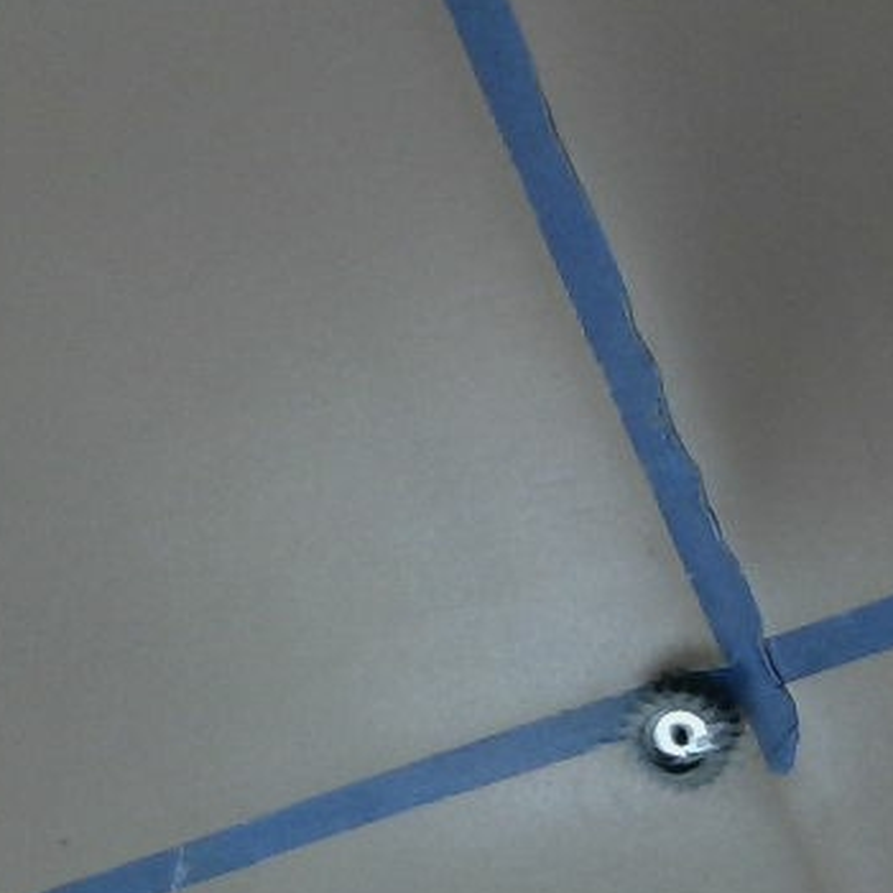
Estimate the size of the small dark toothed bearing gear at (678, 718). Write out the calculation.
Actual size ≈ 2.1 cm
Edge pixels: (652, 688), (721, 767)
Apparent size = √((721 - 652)² + (767 - 688)²) = 105 px
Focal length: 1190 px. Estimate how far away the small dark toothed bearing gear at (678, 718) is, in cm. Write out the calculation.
Distance from the camera = focal length × actual size / apparent size = 1190 × 2.1 / 105 = 23.8 cm
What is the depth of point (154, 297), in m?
0.227
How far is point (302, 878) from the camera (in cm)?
26.5
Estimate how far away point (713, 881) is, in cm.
24.7
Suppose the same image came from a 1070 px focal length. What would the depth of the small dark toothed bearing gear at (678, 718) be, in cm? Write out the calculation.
Distance from the camera = focal length × actual size / apparent size = 1070 × 2.1 / 105 = 21.4 cm
